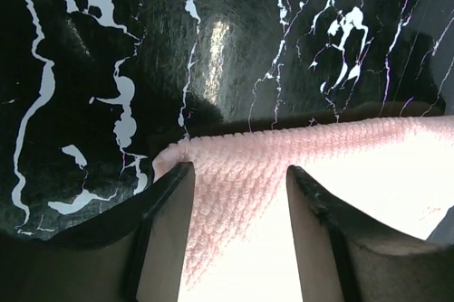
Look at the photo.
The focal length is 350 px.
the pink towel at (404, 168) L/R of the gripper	right
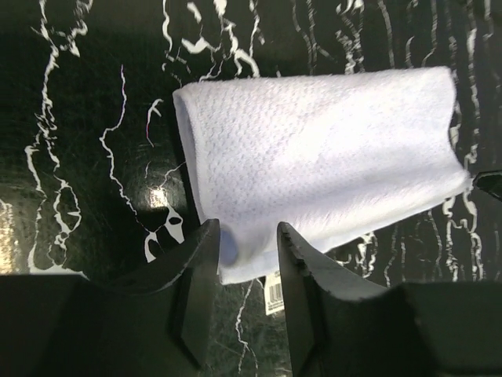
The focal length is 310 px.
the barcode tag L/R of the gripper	right
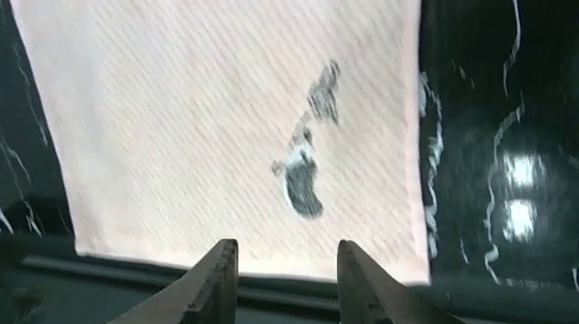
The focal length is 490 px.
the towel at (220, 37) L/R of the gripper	left
